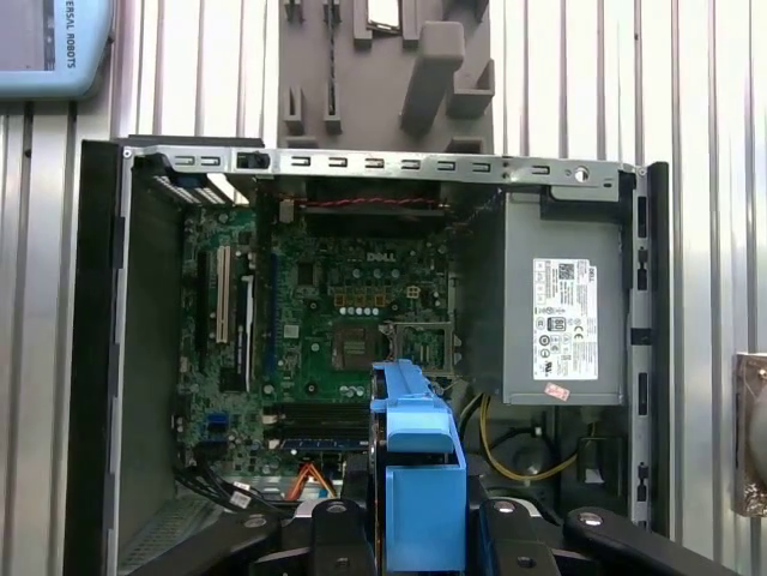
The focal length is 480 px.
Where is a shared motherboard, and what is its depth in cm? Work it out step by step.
Pixel: (291, 311)
Opposite edges: (181, 337), (453, 351)
Span in pixels = √((453 - 181)² + (351 - 337)²) = 272 px
True span ≈ 24.3 cm
Distance from the camera = focal length · true span / span in pixels = 480 · 24.3 / 272 = 42.9 cm
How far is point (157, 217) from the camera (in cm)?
35.9
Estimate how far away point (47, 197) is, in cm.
44.5
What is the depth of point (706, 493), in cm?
47.0
